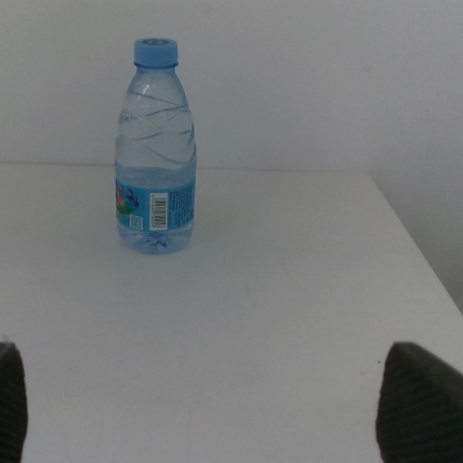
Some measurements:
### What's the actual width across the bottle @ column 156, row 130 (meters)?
0.062 m

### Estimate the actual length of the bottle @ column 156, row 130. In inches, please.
6.5 in

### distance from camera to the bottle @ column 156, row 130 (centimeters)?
43.6 cm

